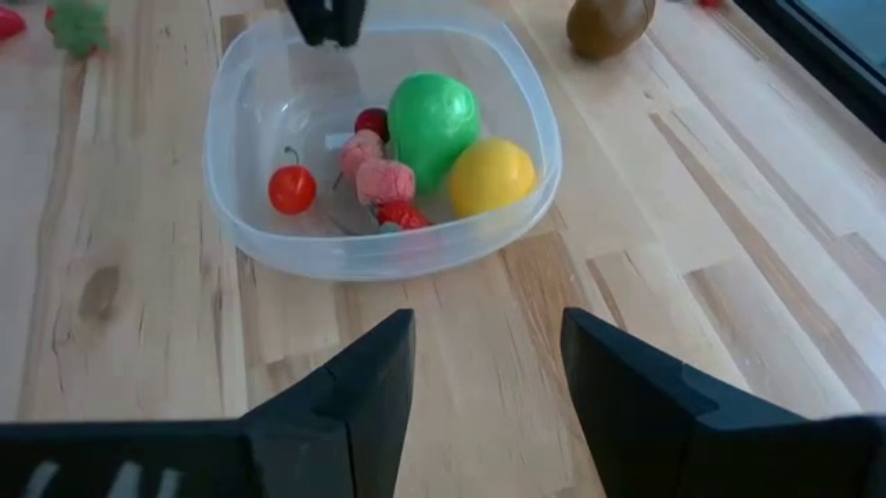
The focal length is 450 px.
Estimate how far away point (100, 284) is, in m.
0.22
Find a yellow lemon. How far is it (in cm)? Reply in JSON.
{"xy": [493, 172], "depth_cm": 21.7}
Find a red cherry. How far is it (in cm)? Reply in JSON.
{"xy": [374, 116], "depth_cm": 24.8}
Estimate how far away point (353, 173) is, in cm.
23.1
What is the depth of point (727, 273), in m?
0.24
